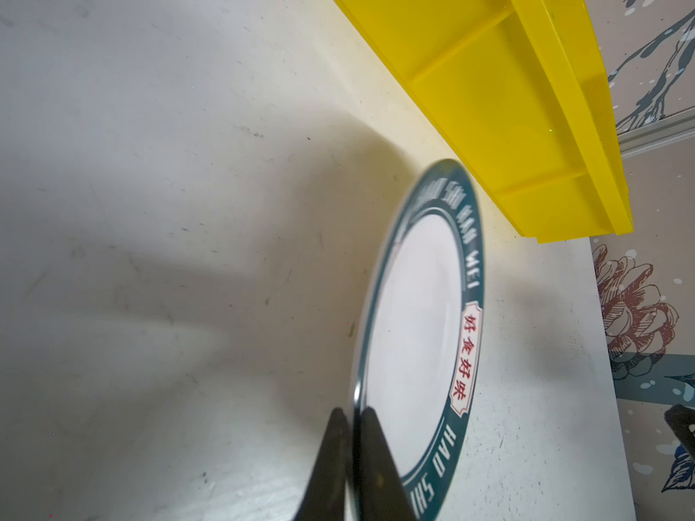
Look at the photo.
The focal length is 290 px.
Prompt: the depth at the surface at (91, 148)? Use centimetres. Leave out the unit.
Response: 9.6

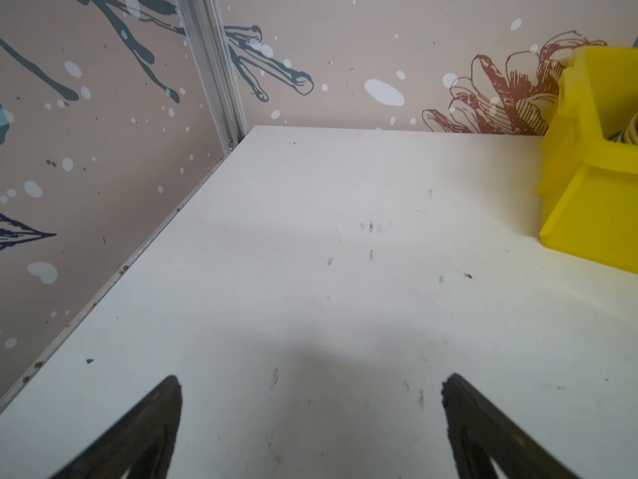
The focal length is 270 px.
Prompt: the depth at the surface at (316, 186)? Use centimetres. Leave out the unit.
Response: 34.3

